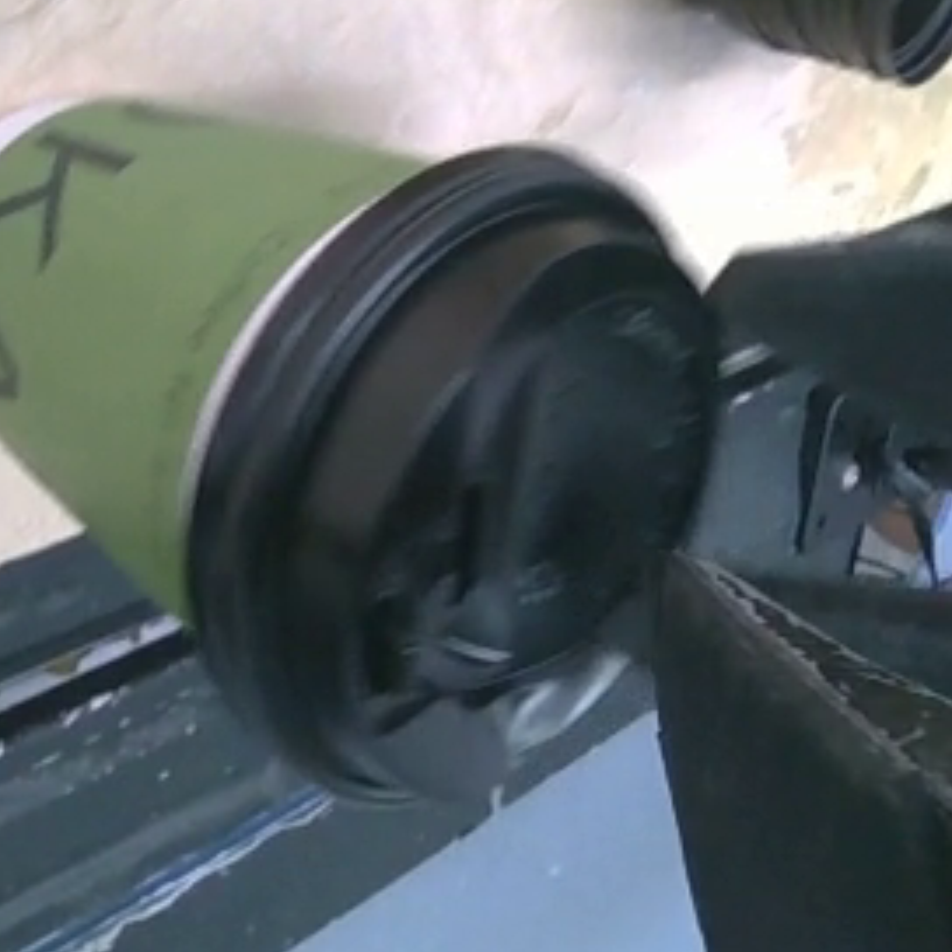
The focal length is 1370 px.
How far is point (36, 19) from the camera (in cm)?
23.4
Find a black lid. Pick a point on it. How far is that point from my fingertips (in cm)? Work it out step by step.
Where the fingertips would meet: pixel (283, 573), depth ≈ 14.8 cm
Black lid: pixel (456, 460), depth ≈ 16.0 cm
Ahead = object depth − fingertip depth = 16.0 − 14.8 = 1.2 cm
Right of the fingertips ≈ 2.0 cm
Down from the fingertips ≈ -1.1 cm
Total distance = √(ahead² + right² + down²) = √(1.2² + 2.0² + (-1.1)²) = 2.6 cm
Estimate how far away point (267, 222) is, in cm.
17.6
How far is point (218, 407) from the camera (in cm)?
16.3
